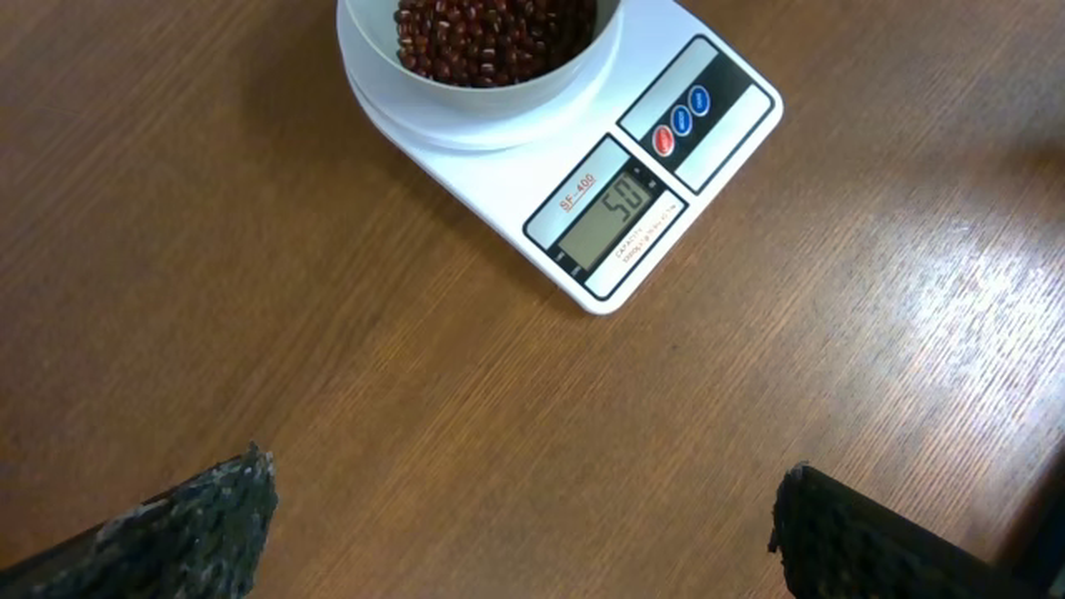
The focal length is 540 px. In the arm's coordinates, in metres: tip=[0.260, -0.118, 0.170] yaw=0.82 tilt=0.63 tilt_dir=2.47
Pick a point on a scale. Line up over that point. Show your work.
Scale: at (589, 175)
Spot straight below the gripper: (550, 427)
Offset right in the picture ≈ 0.019 m
Offset up in the picture ≈ 0.126 m
Picture right, in the arm's axes = (cos(yaw), sin(yaw)) = (cos(0.82), sin(0.82)) = (0.682, 0.731)
Picture up, in the arm's axes = (-sin(yaw), cos(yaw)) = (-0.731, 0.682)
Move = offset right × picture right + offset up × picture up = 0.019 × (0.682, 0.731) + 0.126 × (-0.731, 0.682) = (-0.079, 0.100) m
New position = tip + move = (0.260, -0.118) + (-0.079, 0.100) = (0.181, -0.018) m
Length of the move = √((-0.079)² + 0.100²) = 0.127 m
Lined up already (within 0.02 m)? 0.127 ≥ 0.02, so no
